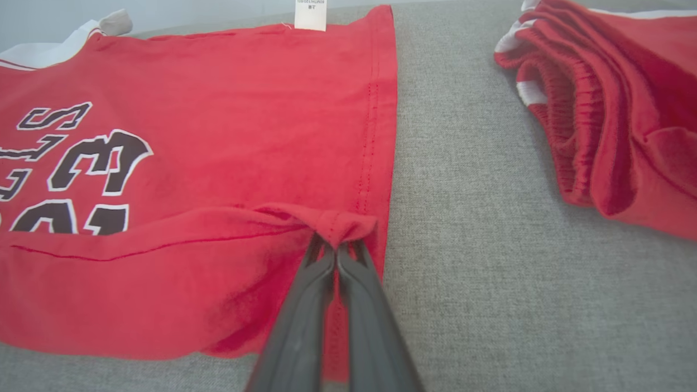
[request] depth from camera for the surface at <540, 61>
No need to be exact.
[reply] Its depth is about 15 centimeters.
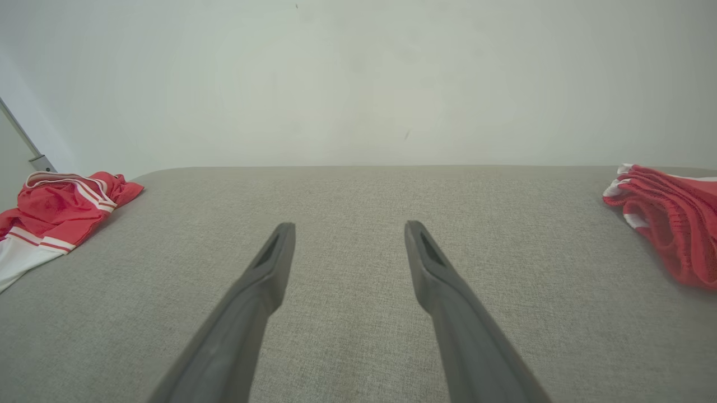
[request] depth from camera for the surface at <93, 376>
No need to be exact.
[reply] Its depth is about 20 centimeters.
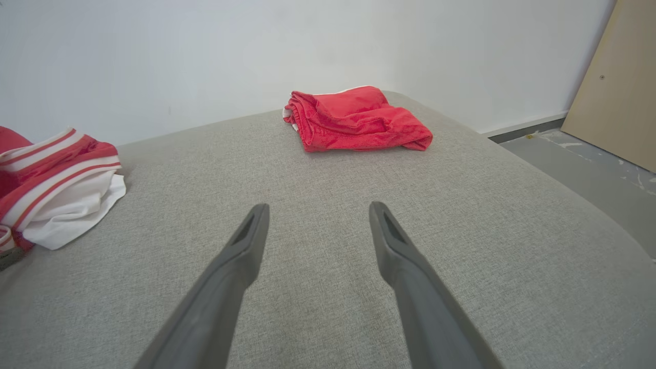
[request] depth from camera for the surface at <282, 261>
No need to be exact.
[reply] Its depth is about 20 centimeters.
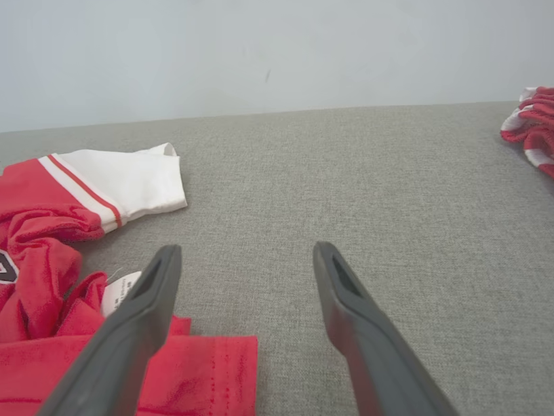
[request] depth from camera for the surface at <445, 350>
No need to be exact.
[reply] Its depth is about 15 centimeters.
